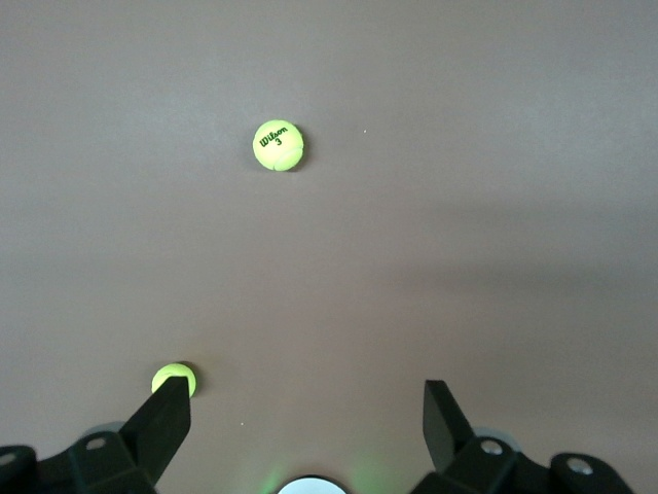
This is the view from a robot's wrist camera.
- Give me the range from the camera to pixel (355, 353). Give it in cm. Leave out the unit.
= 65.0
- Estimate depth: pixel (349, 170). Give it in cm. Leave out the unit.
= 58.5
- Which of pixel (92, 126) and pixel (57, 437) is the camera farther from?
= pixel (57, 437)
